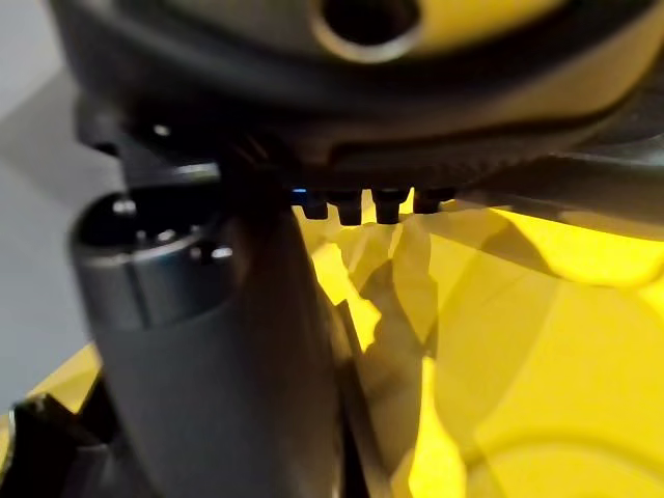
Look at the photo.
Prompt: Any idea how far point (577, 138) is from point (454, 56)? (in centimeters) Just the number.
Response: 4.2

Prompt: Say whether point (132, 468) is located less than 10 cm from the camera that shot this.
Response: No.

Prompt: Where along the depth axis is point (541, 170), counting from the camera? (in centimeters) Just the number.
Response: 14.4

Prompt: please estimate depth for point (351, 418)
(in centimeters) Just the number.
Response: 10.5

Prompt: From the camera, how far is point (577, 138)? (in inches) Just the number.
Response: 2.7

